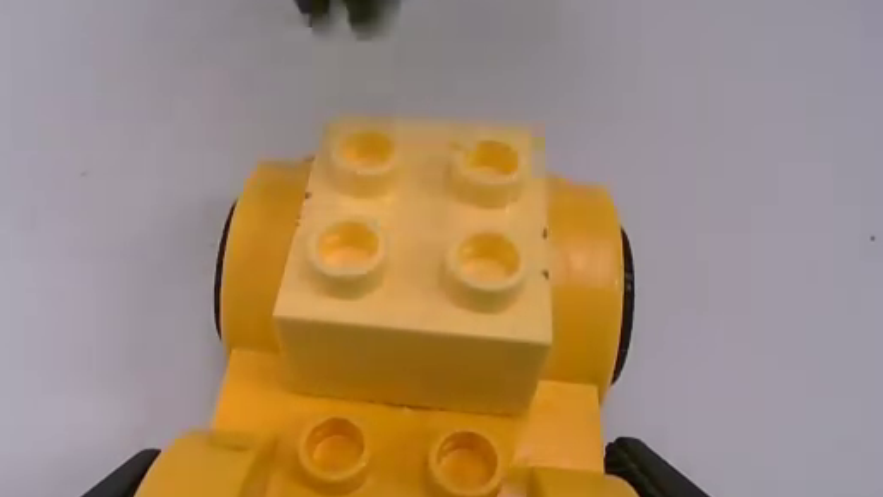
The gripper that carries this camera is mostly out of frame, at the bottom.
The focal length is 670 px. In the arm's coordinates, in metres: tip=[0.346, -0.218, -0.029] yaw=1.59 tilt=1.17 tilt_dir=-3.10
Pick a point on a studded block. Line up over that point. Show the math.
Studded block: at (412, 360)
Going straight down, the gripper lands at: (385, 482)
Gap right in the image: about 0.004 m
Gap up in the image: about 0.006 m
Image right, in the arm's axes = (cos(yaw), sin(yaw)) = (cos(1.59), sin(1.59)) = (-0.019, 1.000)
Image up, in the arm's axes = (-sin(yaw), cos(yaw)) = (-1.000, -0.019)
Move = gap right * image right + gap up * image up = 0.004 * (-0.019, 1.000) + 0.006 * (-1.000, -0.019) = (-0.006, 0.004) m
Target = tip + move = (0.346, -0.218) + (-0.006, 0.004) = (0.340, -0.214) m
Length of the move = sqrt((-0.006)^2 + 0.004^2) = 0.007 m
Lined up before moving (within 0.02 m)? 0.007 < 0.02, so yes
